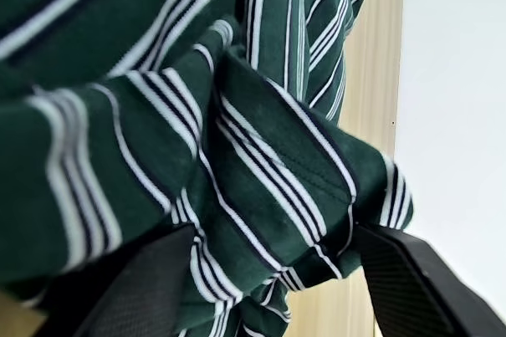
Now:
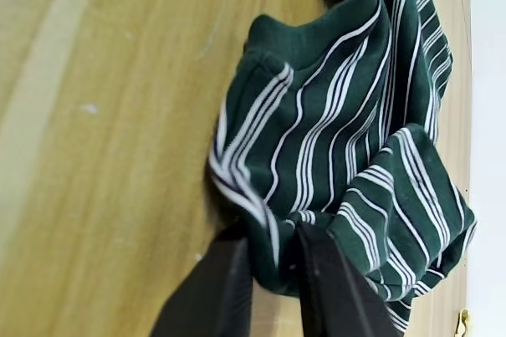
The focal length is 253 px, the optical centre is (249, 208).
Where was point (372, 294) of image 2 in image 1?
on the gripper
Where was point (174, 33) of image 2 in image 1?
out of view
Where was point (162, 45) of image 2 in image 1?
out of view
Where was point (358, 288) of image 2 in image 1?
on the gripper
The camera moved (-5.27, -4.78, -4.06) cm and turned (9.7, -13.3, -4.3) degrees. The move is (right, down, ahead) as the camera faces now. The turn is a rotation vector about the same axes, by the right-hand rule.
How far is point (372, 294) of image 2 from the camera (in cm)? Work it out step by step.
Same point in image 1: it moves with the camera, so can't triangulate
Estimated depth ≈ 6.6 cm
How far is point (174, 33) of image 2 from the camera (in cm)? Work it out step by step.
Same point in image 1: out of view, so can't triangulate
Estimated depth ≈ 8.6 cm
